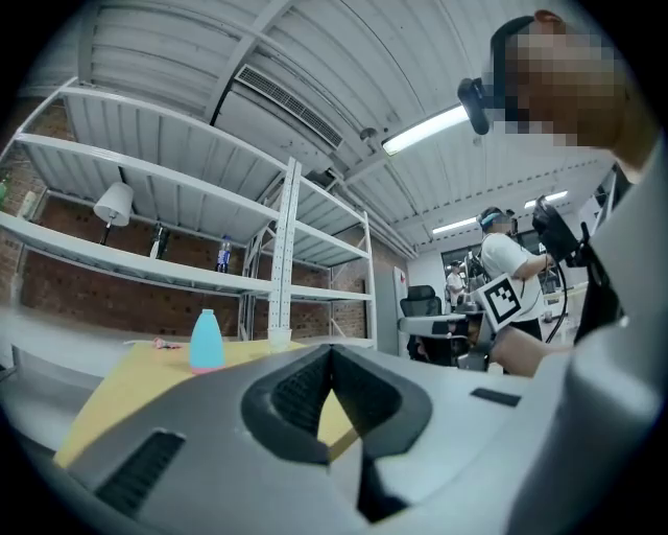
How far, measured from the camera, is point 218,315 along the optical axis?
1.042m

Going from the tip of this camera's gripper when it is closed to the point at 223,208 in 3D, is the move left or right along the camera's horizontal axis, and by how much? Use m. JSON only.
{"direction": "left", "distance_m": 0.652}

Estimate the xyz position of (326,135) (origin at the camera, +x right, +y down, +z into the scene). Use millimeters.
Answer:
(-77, -1398, 1375)

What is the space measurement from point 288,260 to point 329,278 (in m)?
1.140

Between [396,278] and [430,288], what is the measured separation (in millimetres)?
627

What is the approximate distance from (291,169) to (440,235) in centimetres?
471.1

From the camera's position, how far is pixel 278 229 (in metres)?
0.863

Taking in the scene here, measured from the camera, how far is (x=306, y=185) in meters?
1.150

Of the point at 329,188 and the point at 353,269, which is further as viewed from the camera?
the point at 353,269

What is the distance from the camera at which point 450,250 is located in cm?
427.6

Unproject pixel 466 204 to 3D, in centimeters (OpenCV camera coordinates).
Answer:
(271.7, -129.9, 253.9)

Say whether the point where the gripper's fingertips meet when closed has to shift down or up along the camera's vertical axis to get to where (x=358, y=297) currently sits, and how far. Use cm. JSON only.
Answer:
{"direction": "down", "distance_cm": 20.1}

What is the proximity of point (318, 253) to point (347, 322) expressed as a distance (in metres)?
1.169

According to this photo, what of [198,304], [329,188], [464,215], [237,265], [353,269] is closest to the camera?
[198,304]

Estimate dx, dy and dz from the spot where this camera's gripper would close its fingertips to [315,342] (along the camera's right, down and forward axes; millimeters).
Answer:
(-169, 624, 1233)

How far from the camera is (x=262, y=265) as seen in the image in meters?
1.415

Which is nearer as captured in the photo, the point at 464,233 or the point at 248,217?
the point at 248,217

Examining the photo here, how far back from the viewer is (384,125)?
1452 millimetres

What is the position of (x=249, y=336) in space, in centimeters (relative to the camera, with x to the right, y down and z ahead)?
(-69.4, 57.8, 115.9)

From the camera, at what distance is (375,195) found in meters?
2.734

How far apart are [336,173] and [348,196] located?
1.402 feet

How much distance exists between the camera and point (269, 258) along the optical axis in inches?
58.26

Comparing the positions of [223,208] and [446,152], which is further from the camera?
[446,152]

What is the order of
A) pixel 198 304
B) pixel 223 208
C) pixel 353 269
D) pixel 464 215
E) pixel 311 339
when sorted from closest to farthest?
pixel 223 208
pixel 198 304
pixel 311 339
pixel 353 269
pixel 464 215

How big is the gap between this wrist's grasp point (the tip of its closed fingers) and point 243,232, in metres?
1.222

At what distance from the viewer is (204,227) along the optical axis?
95.1 cm

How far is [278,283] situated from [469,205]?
374.7 centimetres
